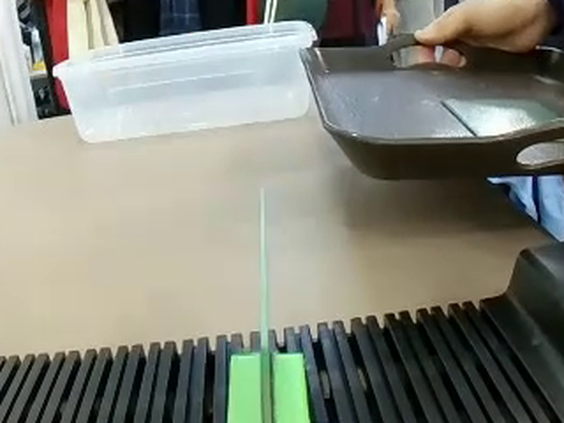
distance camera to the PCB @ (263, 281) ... 37.7 cm
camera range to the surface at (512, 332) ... 26.8 cm
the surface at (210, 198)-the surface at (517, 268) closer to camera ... The surface at (517, 268)
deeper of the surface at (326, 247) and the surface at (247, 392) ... The surface at (326, 247)
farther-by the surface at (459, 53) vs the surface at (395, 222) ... 20.1 cm
